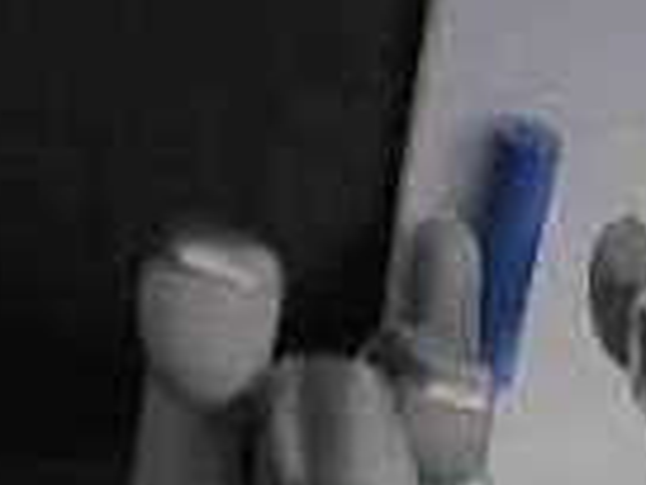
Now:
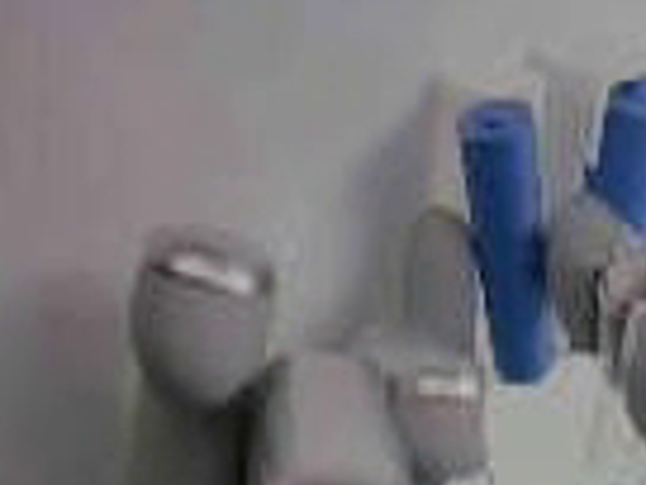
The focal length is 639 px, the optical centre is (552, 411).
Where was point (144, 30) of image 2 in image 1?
out of view
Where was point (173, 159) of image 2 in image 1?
[642, 75]
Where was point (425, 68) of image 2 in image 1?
out of view
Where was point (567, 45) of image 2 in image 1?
out of view
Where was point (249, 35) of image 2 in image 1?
out of view
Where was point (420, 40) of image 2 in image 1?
out of view
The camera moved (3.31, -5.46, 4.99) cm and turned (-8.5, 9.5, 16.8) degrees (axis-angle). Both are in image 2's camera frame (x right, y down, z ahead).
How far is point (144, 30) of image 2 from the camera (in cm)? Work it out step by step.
In image 1: out of view, so can't triangulate
Depth: about 7.1 cm
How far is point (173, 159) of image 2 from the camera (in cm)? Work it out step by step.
In image 1: (642, 75)
Lens distortion: too large to triangulate
Depth: about 8.3 cm
